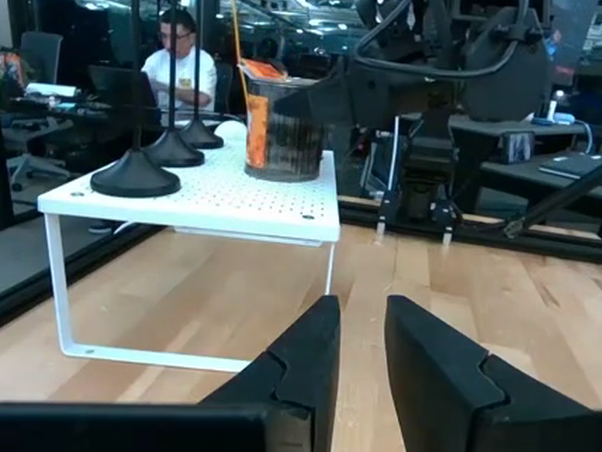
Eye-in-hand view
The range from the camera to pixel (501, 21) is 12.6 inches.
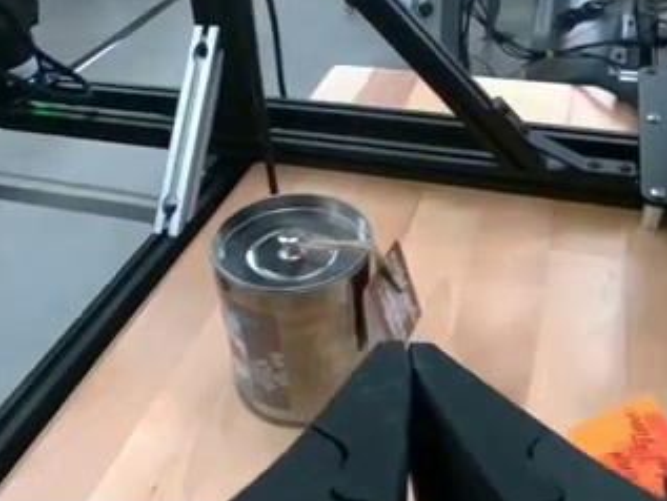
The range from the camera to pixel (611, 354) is 14.4 inches.
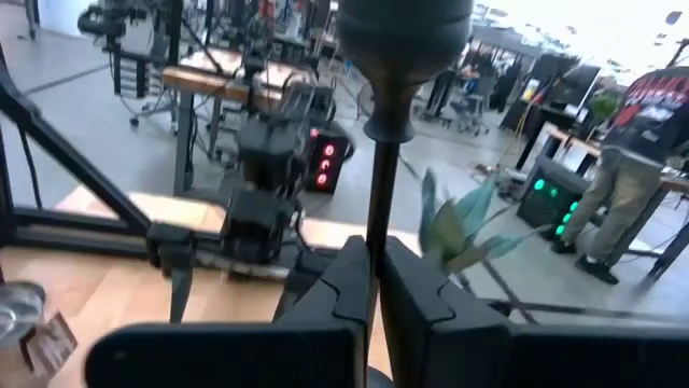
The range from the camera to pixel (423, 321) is 2.5 inches.
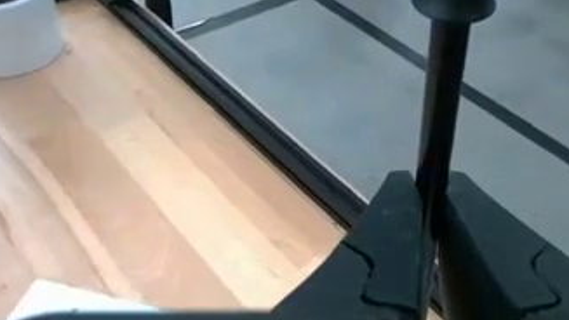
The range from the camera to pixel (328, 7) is 88.2 inches.
